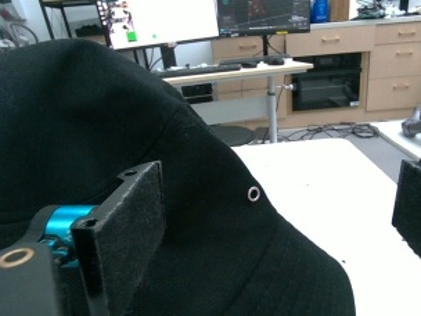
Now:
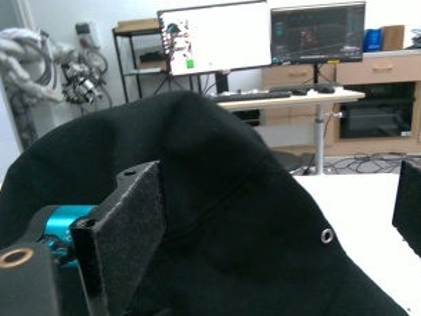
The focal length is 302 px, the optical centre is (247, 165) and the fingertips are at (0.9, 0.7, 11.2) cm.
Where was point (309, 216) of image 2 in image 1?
[231, 174]
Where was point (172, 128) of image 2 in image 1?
[64, 82]
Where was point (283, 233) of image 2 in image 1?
[204, 193]
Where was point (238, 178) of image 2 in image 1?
[150, 136]
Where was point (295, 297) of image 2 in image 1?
[221, 258]
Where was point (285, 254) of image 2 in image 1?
[209, 215]
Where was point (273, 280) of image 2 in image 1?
[197, 244]
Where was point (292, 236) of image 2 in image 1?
[215, 196]
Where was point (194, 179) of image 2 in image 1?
[98, 140]
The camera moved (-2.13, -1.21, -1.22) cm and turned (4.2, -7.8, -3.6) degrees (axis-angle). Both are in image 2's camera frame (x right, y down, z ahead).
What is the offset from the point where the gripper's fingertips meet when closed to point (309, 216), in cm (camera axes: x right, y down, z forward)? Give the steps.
Same point in image 1: (231, 174)
Lens distortion: small
With the camera's turn undone = (231, 174) rotated by (-4.2, 7.8, 3.6) degrees = (271, 197)
Shift in x = 271 - 309 = -38 px
Pixels from centre = 271 - 247 = 24 px
Depth = (focal length * move right - pixels from centre * move ahead) / shift = (302 * (-2.13) - 24 * (-1.22)) / (-38) = (-643.26 - (-29.28)) / (-38) = -613.98 / (-38) = 16.2 cm
Right of the camera = (x - centre x) * depth / focal length = (309 - 247) * 16.2 / 302 = 3.3 cm
Down from the camera = (y - centre y) * depth / focal length = (216 - 165) * 16.2 / 302 = 2.7 cm
From the fingertips = (right, down, depth) - fingertips = (3.3, 2.7, 16.2) - (0.9, 0.7, 11.2) = (2.4, 2.0, 5.0) cm
Would the fingertips close on that exact spot? no
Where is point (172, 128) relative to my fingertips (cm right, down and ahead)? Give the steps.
Same point in image 1: (64, 82)
Lens distortion: small
With the camera's turn undone = (64, 82) rotated by (-4.2, 7.8, 3.6) degrees = (123, 101)
Shift in x = 123 - 172 = -49 px
Pixels from centre = 123 - 247 = -124 px
Depth = (focal length * move right - pixels from centre * move ahead) / shift = (302 * (-2.13) - (-124) * (-1.22)) / (-49) = (-643.26 - 151.28) / (-49) = -794.54 / (-49) = 16.2 cm
Right of the camera = (x - centre x) * depth / focal length = (172 - 247) * 16.2 / 302 = -4.0 cm
Down from the camera = (y - centre y) * depth / focal length = (128 - 165) * 16.2 / 302 = -2.0 cm
From the fingertips = (right, down, depth) - fingertips = (-4.0, -2.0, 16.2) - (0.9, 0.7, 11.2) = (-4.9, -2.7, 5.0) cm
Would the fingertips close on that exact spot? no
